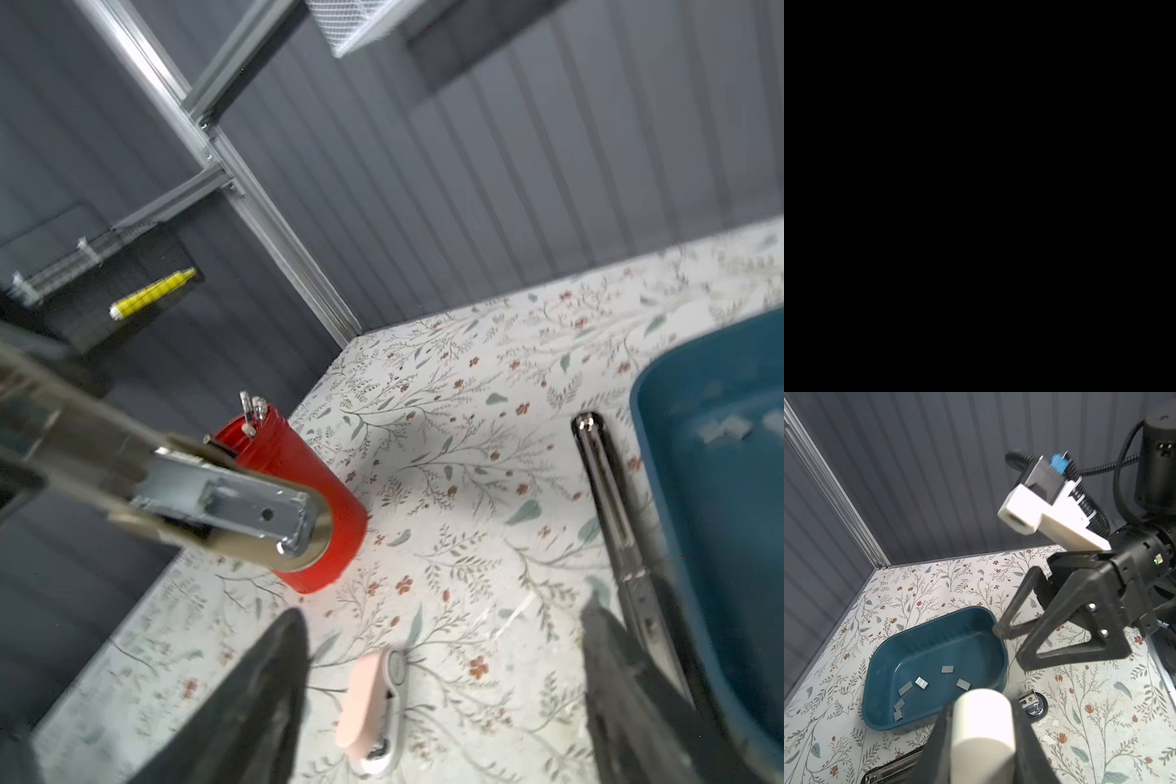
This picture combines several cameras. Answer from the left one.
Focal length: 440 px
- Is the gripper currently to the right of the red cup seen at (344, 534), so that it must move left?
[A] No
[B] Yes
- [B] Yes
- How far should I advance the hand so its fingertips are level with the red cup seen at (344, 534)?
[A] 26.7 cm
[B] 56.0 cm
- [A] 26.7 cm
